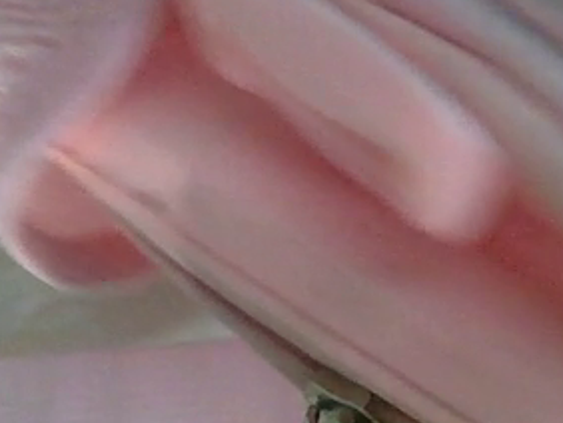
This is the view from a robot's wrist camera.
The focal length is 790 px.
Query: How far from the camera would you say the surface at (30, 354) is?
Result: 19.2 centimetres
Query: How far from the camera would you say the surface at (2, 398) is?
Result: 18.7 centimetres
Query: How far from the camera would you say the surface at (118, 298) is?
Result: 19.8 centimetres
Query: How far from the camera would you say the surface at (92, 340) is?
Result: 19.5 centimetres
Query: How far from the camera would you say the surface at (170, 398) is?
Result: 19.3 centimetres
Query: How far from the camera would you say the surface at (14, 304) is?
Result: 19.4 centimetres
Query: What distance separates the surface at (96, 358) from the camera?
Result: 19.4 centimetres
